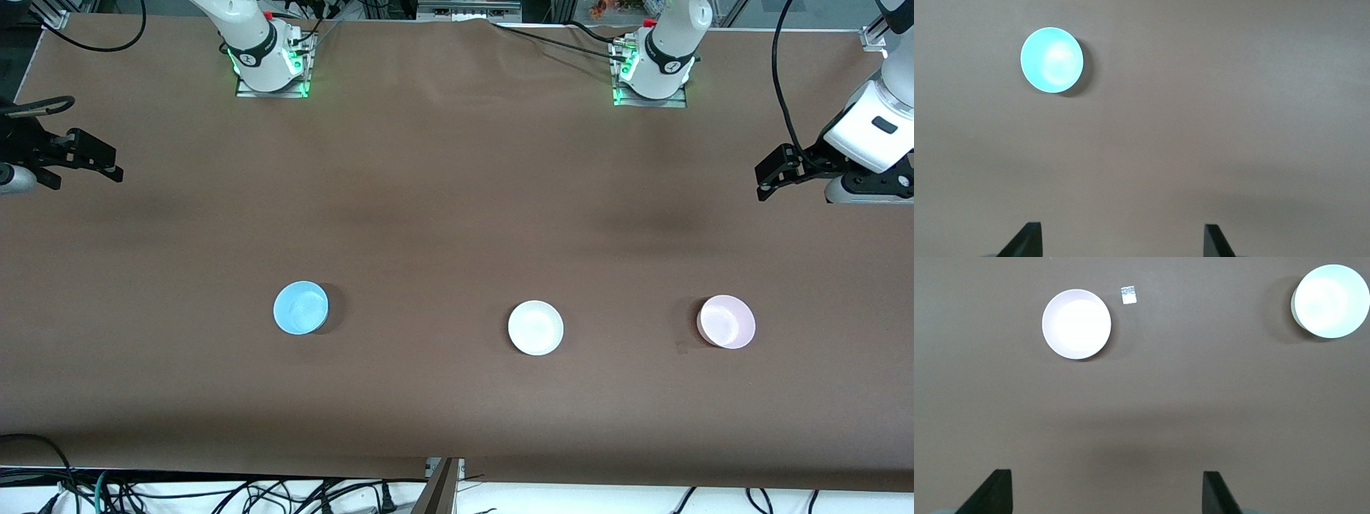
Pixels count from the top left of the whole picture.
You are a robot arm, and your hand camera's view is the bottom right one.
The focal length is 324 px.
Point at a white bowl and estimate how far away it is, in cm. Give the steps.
Position in the image: (1331, 300)
Edge pixels: (1299, 281), (1363, 321)
Apparent size = √((1363 - 1299)² + (321 - 281)²) = 75 px
Actual size ≈ 12.2 cm
Distance = focal length · actual size / apparent size = 324 · 12.2 / 75 = 52.7 cm
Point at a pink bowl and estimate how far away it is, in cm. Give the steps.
Position in the image: (1077, 324)
Edge pixels: (1051, 299), (1101, 348)
Apparent size = √((1101 - 1051)² + (348 - 299)²) = 70 px
Actual size ≈ 12.2 cm
Distance = focal length · actual size / apparent size = 324 · 12.2 / 70 = 56.5 cm
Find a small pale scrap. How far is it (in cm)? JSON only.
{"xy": [1128, 296], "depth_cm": 58.7}
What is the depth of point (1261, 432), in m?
0.573
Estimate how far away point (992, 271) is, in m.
0.603
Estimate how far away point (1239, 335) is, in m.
0.573
